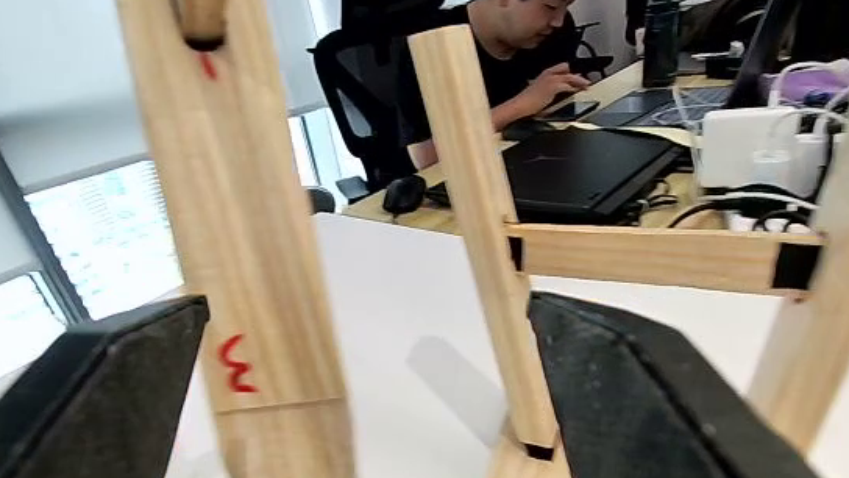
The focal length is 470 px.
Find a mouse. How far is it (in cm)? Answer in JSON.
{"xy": [406, 192], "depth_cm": 70.1}
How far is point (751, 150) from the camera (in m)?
0.475
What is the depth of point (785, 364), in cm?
18.6
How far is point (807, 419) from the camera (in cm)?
18.6
